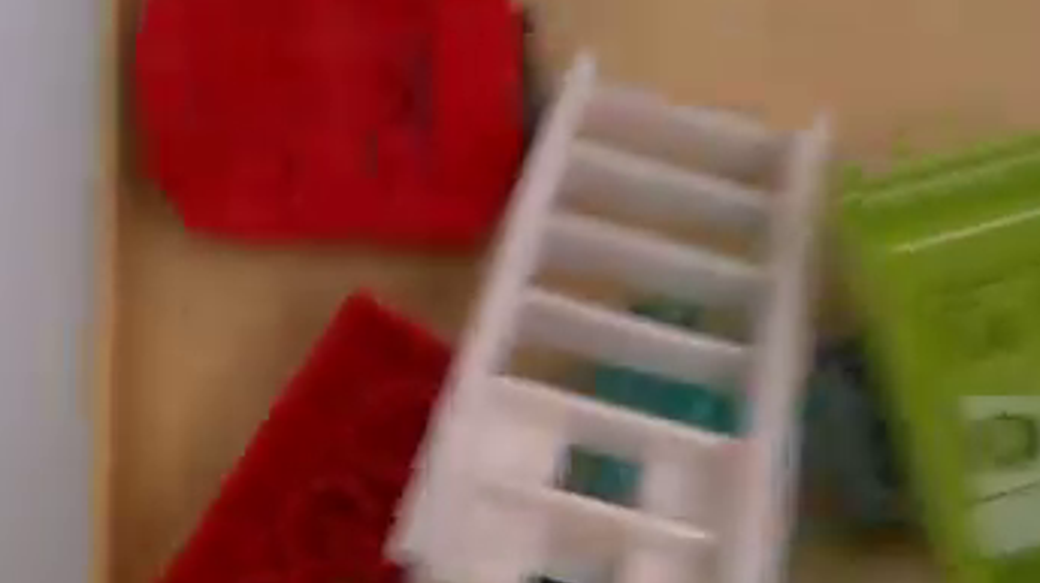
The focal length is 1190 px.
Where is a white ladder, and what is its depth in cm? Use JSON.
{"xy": [648, 194], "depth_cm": 17.1}
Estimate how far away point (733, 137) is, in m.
0.18
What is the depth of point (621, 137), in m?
0.18
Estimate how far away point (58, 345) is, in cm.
20.1
